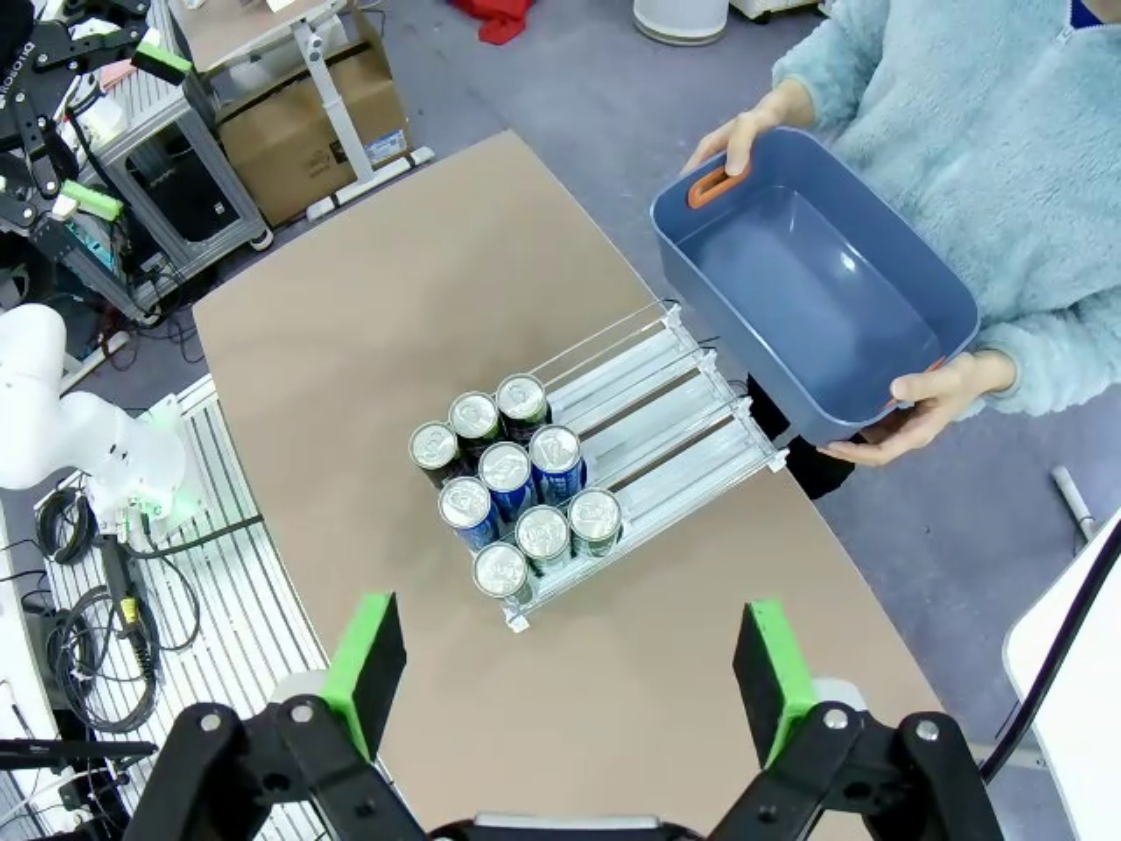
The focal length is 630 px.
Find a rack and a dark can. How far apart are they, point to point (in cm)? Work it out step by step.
Rack: at (671, 437), depth ≈ 75.8 cm
Dark can: at (503, 465), depth ≈ 61.2 cm
Offset across the image ≈ 19.3 cm
Depth offset = 75.8 - 61.2 = 14.6 cm
Distance = √(offset across the image² + depth offset²) = √(19.3² + 14.6²) = 24.2 cm
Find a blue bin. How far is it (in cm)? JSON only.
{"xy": [818, 288], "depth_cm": 58.2}
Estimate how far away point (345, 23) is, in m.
2.029
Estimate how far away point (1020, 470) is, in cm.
160.5
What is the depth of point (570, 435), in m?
0.622
